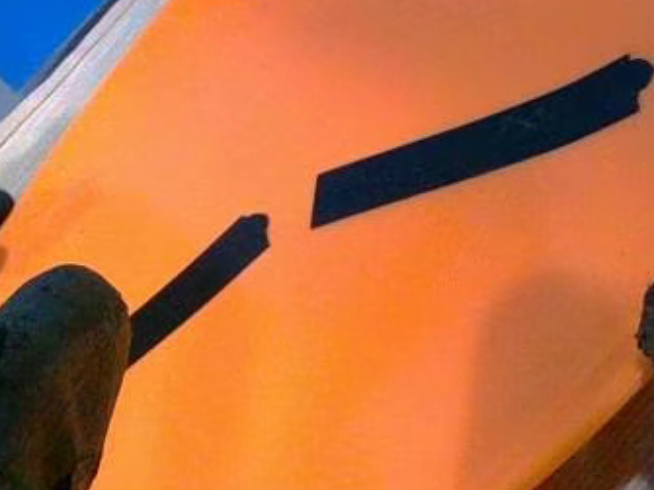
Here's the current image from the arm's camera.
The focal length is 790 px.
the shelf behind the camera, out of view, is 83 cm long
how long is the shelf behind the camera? 83 cm
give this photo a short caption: two dark strips on an orange surface
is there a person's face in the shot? no, there isn't
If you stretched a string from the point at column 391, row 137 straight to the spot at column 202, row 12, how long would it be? It's about 13.2 cm.
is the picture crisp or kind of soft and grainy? kind of soft and grainy
